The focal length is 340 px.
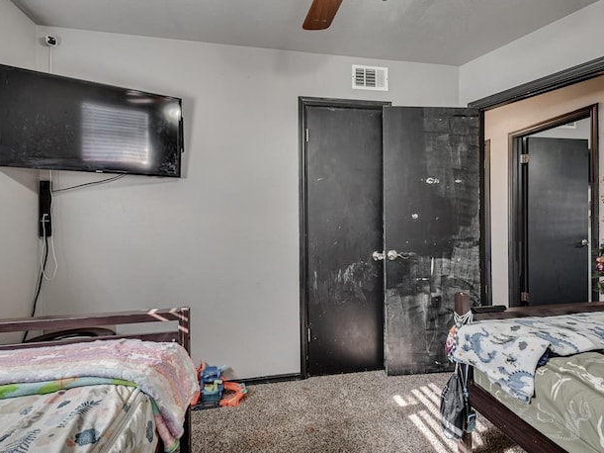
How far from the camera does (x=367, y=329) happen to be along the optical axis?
272cm

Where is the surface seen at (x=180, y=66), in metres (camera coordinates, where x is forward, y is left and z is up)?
(2.40, 0.85, 1.12)

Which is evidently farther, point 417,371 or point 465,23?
point 417,371

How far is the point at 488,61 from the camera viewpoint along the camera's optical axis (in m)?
2.62

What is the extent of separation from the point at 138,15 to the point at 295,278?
2.00 metres

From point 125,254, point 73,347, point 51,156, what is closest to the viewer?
point 73,347

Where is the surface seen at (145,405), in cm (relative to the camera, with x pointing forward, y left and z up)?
(102, 46, -53)

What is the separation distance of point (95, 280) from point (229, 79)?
167 cm

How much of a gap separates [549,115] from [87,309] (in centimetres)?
406

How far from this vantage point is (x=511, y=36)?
2.35 meters

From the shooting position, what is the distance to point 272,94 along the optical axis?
2.55 meters

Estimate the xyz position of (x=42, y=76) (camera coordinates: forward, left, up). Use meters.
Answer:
(1.87, 1.42, 0.82)

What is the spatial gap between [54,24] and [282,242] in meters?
2.04

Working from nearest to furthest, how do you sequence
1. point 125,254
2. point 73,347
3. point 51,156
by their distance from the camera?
point 73,347 < point 51,156 < point 125,254

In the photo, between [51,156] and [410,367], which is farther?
[410,367]

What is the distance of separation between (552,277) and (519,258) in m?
0.37

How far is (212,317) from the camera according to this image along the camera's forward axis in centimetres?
247

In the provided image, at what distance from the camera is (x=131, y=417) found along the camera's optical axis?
0.94 meters

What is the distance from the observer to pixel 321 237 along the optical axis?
2.65 metres

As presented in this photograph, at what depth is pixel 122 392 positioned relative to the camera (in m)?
1.00

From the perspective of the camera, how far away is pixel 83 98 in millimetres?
2011

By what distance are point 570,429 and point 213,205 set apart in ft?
7.16
